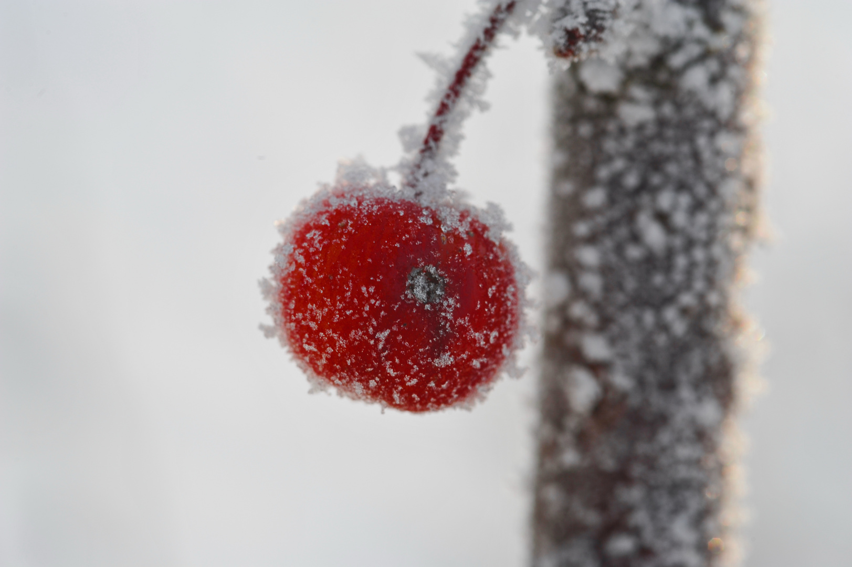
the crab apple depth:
1.0 inches.
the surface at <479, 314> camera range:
1.1 inches.
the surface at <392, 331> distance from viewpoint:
1.0 inches.
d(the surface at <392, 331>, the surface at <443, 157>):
0.3 inches.
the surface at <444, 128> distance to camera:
1.1 inches.
